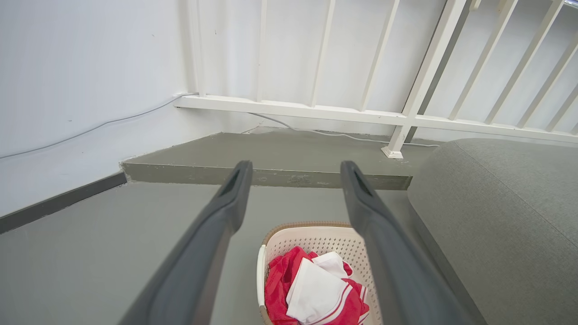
How much deeper does the spot at pixel (302, 151) sit in the image than the laundry basket at (316, 235)?
About 14.9 inches.
